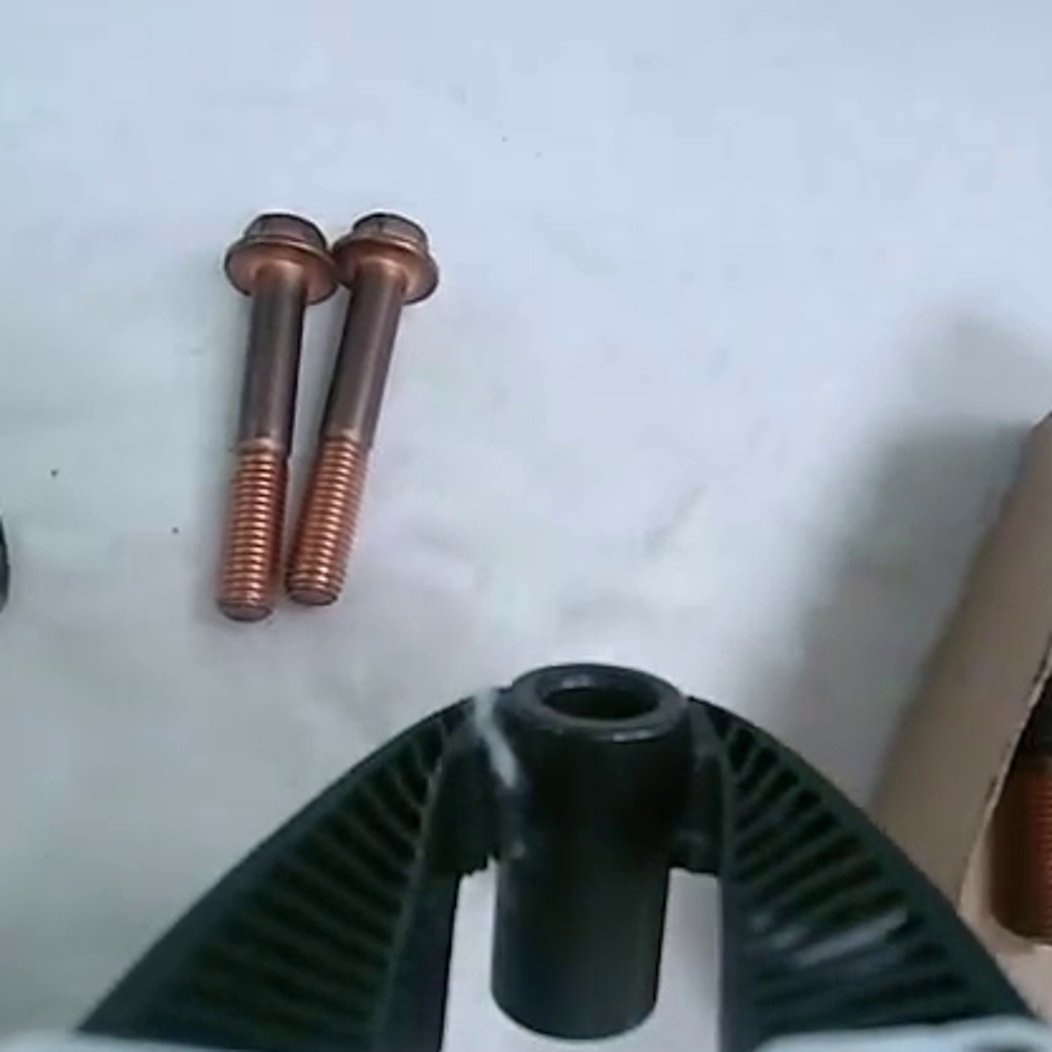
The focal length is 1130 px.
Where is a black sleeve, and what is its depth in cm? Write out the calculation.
Pixel: (591, 879)
Edges: (591, 667), (591, 1040)
Apparent size = 1040 - 667 = 373 px
Actual size ≈ 4.2 cm
Depth = focal length × actual size / apparent size = 1130 × 4.2 / 373 = 12.7 cm
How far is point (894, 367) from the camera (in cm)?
25.7
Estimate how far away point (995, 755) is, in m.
0.171
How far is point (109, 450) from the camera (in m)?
0.201
